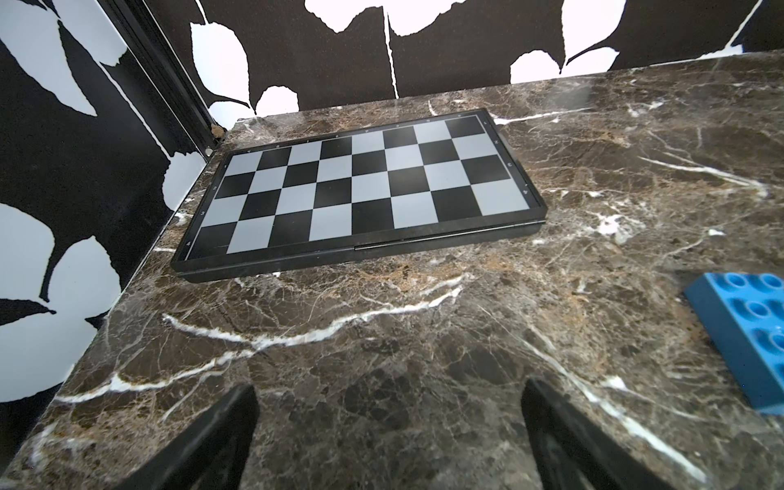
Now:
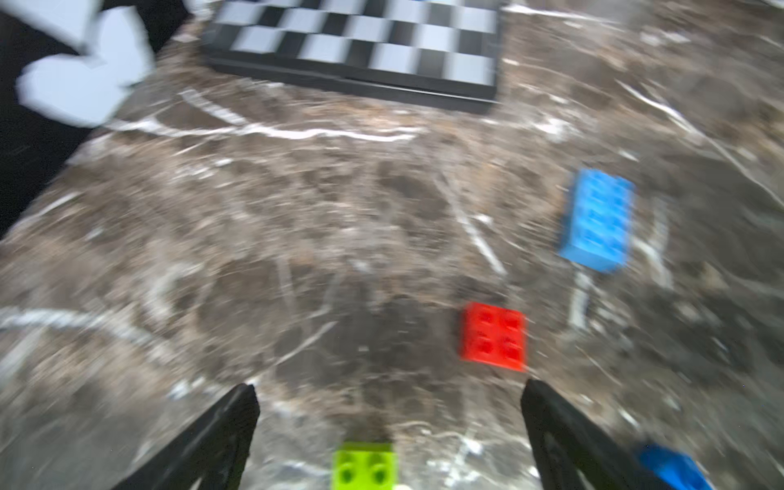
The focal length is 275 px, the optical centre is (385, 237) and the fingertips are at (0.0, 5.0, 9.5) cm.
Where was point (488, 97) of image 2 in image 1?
[535, 219]
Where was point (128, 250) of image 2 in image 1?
out of view
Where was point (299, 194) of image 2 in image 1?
[345, 435]
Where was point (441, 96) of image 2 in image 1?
[478, 232]
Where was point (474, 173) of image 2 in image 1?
[563, 315]
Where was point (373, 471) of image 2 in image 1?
out of view
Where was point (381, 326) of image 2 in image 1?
out of view
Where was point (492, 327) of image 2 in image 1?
out of view
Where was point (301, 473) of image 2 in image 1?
out of view
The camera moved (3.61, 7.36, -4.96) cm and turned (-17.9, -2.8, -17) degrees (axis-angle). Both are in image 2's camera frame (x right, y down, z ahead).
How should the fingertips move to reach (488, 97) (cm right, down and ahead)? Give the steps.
In image 1: (535, 219)
Lens distortion: small, but non-square pixels can throw off triangulation
Depth by eye ≈ 23.5 cm
Right of the camera ≈ 8.8 cm
Down from the camera ≈ -11.2 cm
Offset = (right, down, depth) - fingertips = (8.8, -11.2, 23.5) - (0.0, 5.0, 9.5) = (8.8, -16.2, 14.0) cm
Would closing now pinch that exact spot? no
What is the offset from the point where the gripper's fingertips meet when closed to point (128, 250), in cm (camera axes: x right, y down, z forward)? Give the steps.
In image 1: out of view, so can't triangulate
Depth by eye ≈ 20.5 cm
Right of the camera = (x - centre x) · depth / focal length = (128 - 385) · 20.5 / 275 = -19.2 cm
Down from the camera = (y - centre y) · depth / focal length = (250 - 237) · 20.5 / 275 = 1.0 cm
Offset = (right, down, depth) - fingertips = (-19.2, 1.0, 20.5) - (0.0, 5.0, 9.5) = (-19.2, -4.0, 11.0) cm
Would closing now pinch that exact spot? no
